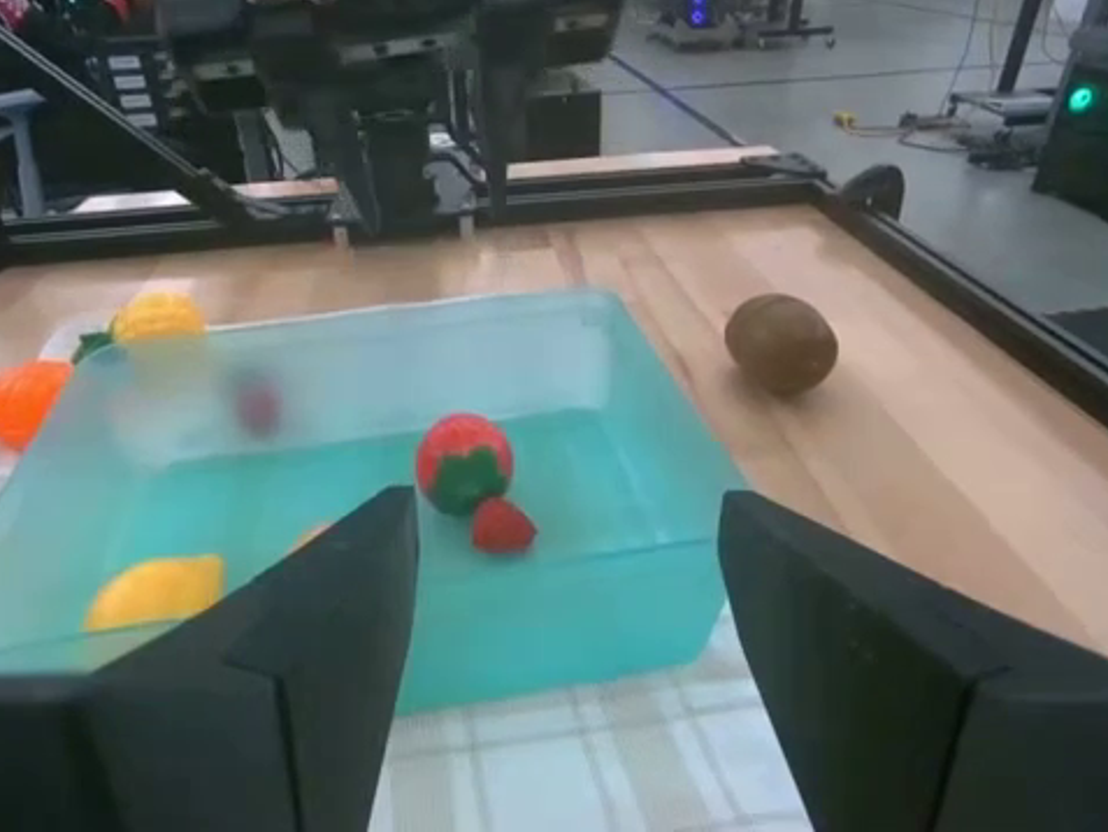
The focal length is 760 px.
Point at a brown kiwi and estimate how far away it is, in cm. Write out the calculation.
Pixel: (781, 340)
Edges: (755, 295), (807, 391)
Size in the image = sqrt((807 - 755)^2 + (391 - 295)^2) = 109 px
Real size ≈ 6.1 cm
Depth = focal length * real size / size in the image = 760 * 6.1 / 109 = 42.5 cm
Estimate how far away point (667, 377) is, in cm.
30.5
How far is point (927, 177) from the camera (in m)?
3.366
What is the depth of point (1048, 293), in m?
2.365
